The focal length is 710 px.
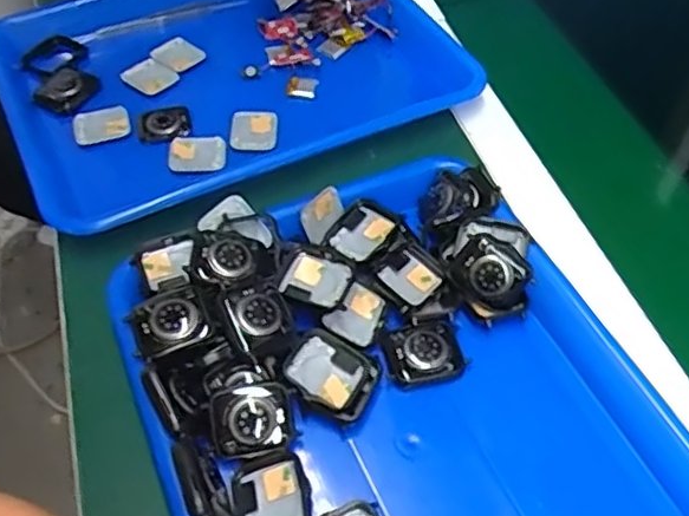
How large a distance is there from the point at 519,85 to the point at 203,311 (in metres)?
0.457

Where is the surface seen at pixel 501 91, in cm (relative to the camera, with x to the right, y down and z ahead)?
(16.0, -17.0, 71.4)

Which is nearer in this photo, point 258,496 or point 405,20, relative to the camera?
point 258,496

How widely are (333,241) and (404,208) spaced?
57 mm

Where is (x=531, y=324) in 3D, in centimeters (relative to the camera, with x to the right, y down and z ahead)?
(11.1, 3.9, 41.9)

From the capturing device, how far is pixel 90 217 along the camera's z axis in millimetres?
451

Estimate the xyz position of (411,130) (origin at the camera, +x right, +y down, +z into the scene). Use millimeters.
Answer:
(52, -99, 545)

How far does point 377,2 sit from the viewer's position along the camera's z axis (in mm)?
591

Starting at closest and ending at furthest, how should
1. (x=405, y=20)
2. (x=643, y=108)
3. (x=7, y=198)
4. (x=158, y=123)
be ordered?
(x=158, y=123) < (x=405, y=20) < (x=643, y=108) < (x=7, y=198)

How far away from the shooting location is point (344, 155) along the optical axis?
0.530 meters

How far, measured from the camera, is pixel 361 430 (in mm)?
384

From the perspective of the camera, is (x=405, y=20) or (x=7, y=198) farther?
(x=7, y=198)

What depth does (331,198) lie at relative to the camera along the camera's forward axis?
44.7 cm

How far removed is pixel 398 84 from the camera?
0.559 m

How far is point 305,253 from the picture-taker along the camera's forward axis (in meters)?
0.421

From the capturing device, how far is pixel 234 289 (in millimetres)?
388

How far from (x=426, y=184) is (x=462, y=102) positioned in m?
0.095

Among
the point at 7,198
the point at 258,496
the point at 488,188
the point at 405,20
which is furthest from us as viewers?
the point at 7,198

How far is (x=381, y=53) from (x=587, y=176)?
0.338 meters

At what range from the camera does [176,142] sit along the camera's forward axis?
1.652 ft

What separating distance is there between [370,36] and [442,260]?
0.804ft

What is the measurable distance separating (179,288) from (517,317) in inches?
7.78

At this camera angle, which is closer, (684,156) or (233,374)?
(233,374)
